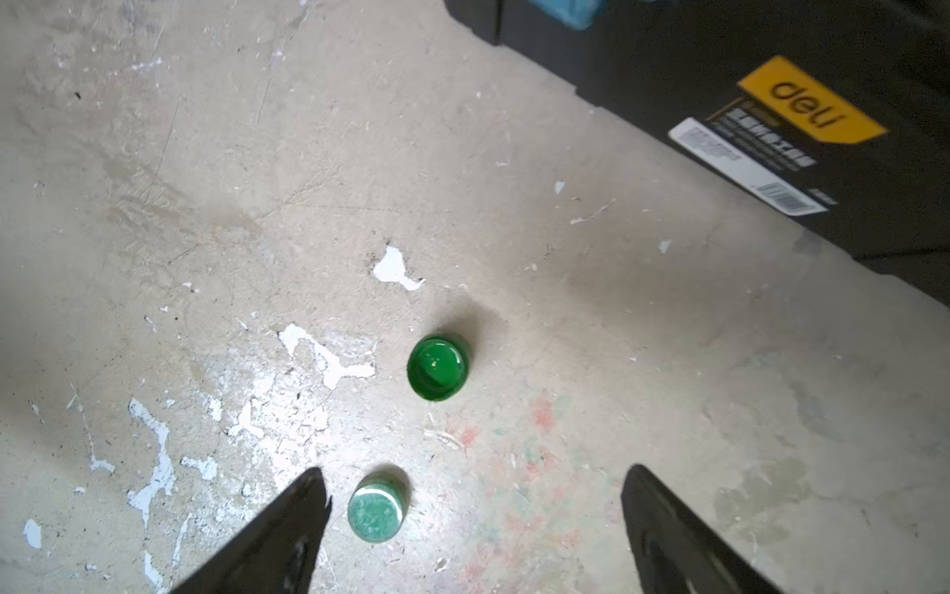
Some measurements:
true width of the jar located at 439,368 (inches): 1.3
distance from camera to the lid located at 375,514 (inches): 7.6
